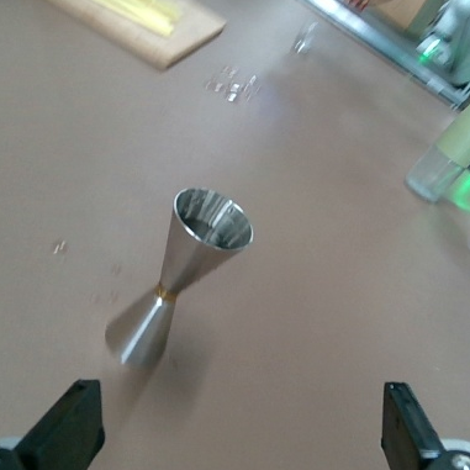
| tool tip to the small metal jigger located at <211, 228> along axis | 123 mm |
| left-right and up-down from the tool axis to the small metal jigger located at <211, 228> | 27 mm to the left and 41 mm up |
